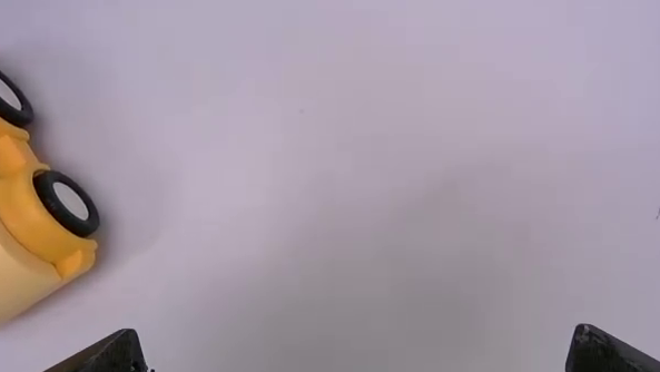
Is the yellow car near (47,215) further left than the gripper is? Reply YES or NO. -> YES.
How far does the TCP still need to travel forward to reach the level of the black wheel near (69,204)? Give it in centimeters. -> 6 centimeters.
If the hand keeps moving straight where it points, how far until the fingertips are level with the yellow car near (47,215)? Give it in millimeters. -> Approximately 50 millimeters.
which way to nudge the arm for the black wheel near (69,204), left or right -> Left, I think.
